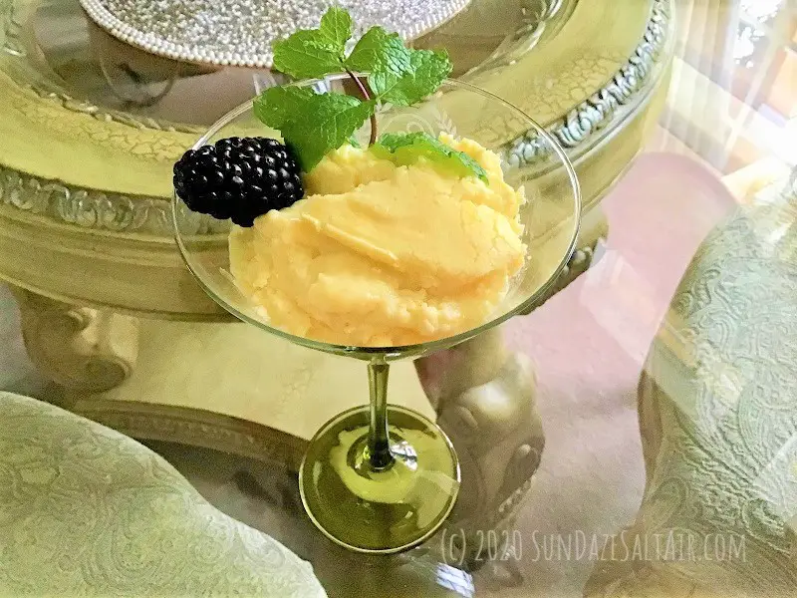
Q1. Estimate the camera's range to the scoop of yellow pudding. (Unit: cm)
A1. Approximately 32.9 centimetres.

Q2. How broad is the blackberry? (Unit: cm)
A2. Approximately 2.5 centimetres.

Q3. Quick check: width of the glass bowl rim? (Unit: cm)
A3. Approximately 10.8 centimetres.

Q4. Judging by the image, how wide do you think the martini glass is? (Unit: cm)
A4. Approximately 12.0 centimetres.

Q5. How broad is the mint sprig @ 340,109? (Unit: cm)
A5. Approximately 4.2 centimetres.

Q6. Nearer to camera: the blackberry, or the martini glass?
A6. The blackberry.

